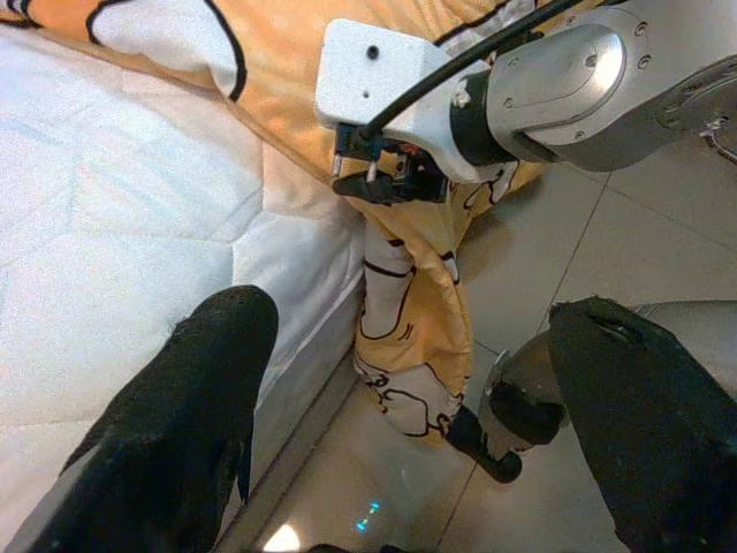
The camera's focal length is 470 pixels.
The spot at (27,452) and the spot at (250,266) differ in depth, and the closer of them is the spot at (27,452).
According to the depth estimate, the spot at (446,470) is 802 mm from the camera.
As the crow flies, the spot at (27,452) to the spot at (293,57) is 270 mm.
